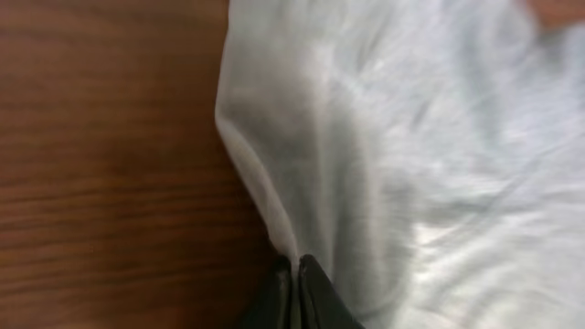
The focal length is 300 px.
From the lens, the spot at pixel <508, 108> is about 6.0 inches away.
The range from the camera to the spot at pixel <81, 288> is 4.0 inches.
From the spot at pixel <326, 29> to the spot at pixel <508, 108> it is 4.1 inches.
